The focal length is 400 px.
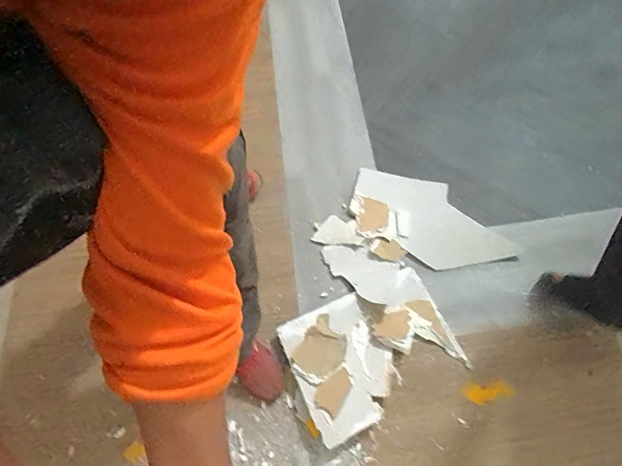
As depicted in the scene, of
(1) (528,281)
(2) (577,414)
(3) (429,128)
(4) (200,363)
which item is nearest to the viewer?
(4) (200,363)

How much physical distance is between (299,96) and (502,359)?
105.5 centimetres

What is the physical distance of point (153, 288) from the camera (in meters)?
0.272

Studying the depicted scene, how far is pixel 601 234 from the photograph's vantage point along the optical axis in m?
1.116

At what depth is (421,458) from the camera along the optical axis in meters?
0.947

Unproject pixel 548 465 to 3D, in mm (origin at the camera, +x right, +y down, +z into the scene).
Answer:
(567, 554, 922)

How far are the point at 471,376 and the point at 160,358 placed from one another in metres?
0.936

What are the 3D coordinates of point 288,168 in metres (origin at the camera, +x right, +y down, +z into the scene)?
(-0.073, -0.213, 1.326)

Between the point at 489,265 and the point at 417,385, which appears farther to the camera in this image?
the point at 489,265

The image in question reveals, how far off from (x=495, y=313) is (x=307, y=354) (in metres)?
0.521

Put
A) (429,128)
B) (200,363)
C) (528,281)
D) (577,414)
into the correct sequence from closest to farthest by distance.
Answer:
(200,363) → (577,414) → (528,281) → (429,128)

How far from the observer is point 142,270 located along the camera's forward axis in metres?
0.266

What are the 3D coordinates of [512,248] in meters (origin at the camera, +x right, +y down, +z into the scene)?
(0.596, 0.045, 1.151)

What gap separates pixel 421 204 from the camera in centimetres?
122.1

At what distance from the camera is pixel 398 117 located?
4.657ft

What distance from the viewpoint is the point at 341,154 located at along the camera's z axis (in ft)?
4.449

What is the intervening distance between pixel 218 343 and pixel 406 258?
36.38 inches

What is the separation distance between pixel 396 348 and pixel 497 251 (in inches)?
16.91

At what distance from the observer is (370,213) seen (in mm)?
1219

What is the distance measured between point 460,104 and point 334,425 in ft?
3.491

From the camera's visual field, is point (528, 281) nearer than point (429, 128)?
Yes

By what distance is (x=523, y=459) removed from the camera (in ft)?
3.044

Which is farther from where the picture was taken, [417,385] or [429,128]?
[429,128]
